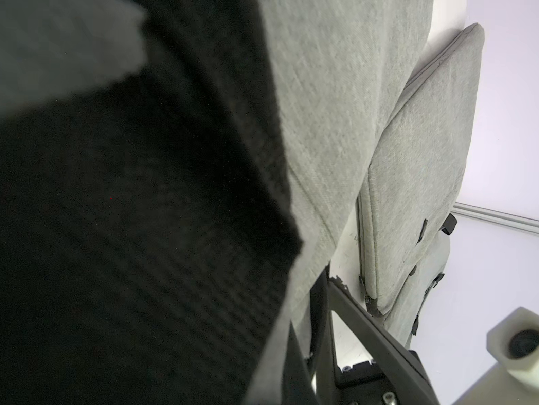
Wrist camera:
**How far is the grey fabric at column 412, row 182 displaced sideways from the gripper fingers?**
17.2 cm right

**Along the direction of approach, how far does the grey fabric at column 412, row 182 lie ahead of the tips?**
approximately 20.0 cm

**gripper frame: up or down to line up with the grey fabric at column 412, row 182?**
down

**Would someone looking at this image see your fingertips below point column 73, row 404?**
no

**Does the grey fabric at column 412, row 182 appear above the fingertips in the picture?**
yes

